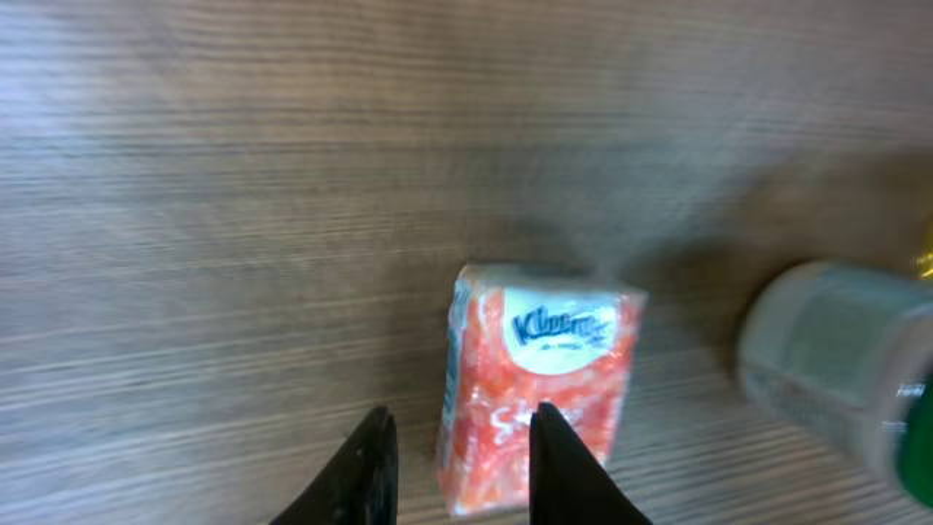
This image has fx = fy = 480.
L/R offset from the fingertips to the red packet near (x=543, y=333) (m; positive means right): +0.021
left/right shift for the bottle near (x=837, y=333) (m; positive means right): +0.123
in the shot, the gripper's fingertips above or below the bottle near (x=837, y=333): below
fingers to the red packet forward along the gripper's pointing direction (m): 0.038
